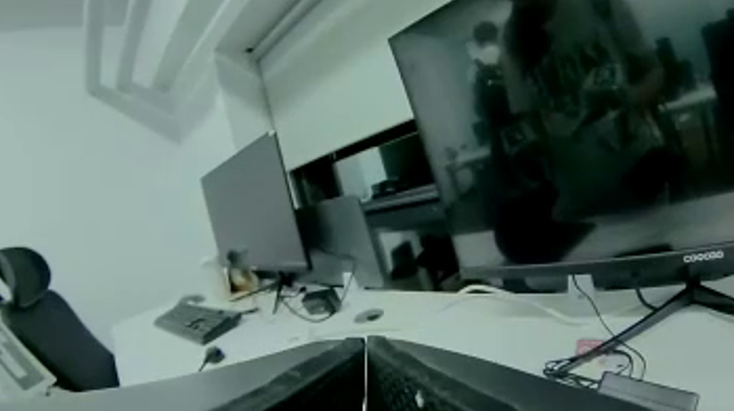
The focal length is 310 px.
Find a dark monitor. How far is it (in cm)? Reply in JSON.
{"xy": [250, 206], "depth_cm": 87.1}
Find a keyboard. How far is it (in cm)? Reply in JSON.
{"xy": [198, 323], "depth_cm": 75.8}
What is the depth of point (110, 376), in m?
0.561
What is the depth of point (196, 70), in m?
1.405
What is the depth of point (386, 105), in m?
0.942
